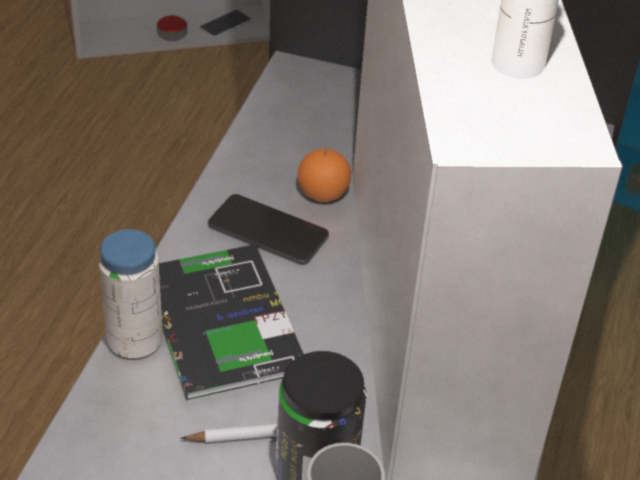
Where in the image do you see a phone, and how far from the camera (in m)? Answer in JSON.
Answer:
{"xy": [268, 229], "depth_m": 1.596}

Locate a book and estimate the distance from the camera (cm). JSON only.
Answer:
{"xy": [224, 322], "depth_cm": 146.6}

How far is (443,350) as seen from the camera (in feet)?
3.803

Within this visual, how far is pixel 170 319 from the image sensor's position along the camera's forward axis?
146.6 centimetres

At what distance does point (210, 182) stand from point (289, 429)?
52.9 cm

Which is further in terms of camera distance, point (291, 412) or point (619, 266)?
point (619, 266)

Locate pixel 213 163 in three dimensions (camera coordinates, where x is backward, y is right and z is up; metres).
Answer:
(-1.701, -0.148, 0.106)

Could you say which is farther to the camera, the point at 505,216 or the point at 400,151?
the point at 400,151

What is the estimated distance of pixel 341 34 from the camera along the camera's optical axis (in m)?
1.851

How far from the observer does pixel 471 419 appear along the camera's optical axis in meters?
1.233

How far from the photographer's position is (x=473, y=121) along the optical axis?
105.0 cm

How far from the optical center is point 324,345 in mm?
1464

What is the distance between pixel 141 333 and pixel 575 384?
1417mm

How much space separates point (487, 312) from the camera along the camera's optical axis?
1.126 metres

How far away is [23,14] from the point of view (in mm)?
3509

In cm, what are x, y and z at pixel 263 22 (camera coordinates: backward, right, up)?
(-351.2, -16.2, 62.3)

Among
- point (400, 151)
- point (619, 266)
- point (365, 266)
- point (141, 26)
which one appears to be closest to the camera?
point (400, 151)

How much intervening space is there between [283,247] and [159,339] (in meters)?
0.223

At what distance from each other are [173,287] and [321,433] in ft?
1.209
